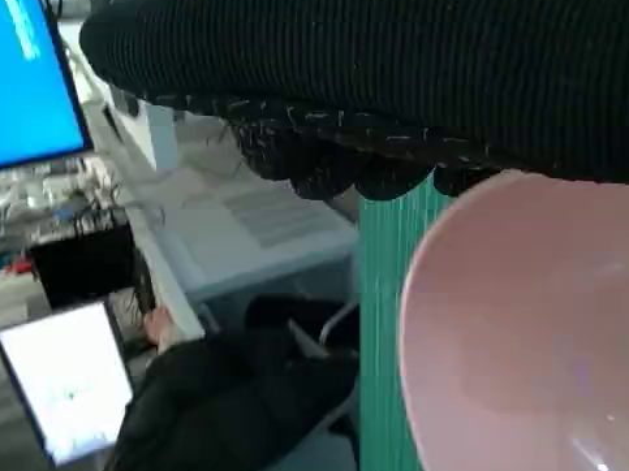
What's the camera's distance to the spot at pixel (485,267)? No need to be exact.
Approximately 183mm
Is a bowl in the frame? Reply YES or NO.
YES
